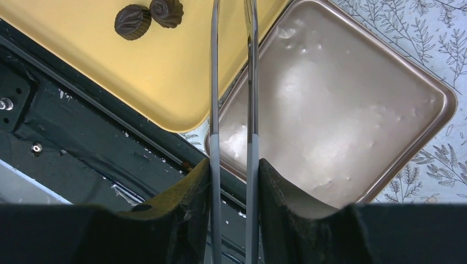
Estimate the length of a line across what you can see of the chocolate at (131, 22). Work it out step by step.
Real size ≈ 3.1 cm
Endpoints: (114, 22), (150, 22)
Size in pixels = 150 − 114 = 36 px
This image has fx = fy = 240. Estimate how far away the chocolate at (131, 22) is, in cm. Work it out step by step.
Depth = focal length × real size ÷ size in pixels = 240 × 3.1 ÷ 36 = 20.7 cm
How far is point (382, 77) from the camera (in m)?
0.225
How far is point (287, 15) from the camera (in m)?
0.216
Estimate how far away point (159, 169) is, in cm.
27.1
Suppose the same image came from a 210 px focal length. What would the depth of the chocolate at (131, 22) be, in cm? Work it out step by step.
Depth = focal length × real size ÷ size in pixels = 210 × 3.1 ÷ 36 = 18.1 cm
